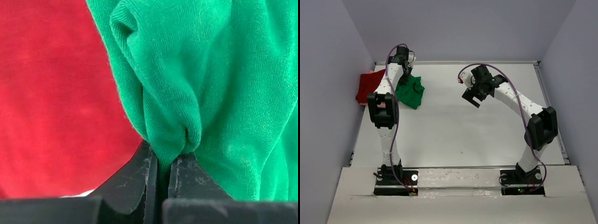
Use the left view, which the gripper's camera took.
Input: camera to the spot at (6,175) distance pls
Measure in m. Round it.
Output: Roughly 0.28 meters.
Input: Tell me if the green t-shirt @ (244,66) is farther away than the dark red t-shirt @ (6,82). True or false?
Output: false
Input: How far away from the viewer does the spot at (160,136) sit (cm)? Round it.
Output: The depth is 11 centimeters.
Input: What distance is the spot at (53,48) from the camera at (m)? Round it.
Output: 0.22 meters, roughly.
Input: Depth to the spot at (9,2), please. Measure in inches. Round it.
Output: Roughly 8 inches from the viewpoint.
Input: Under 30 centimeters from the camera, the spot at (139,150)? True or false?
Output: true
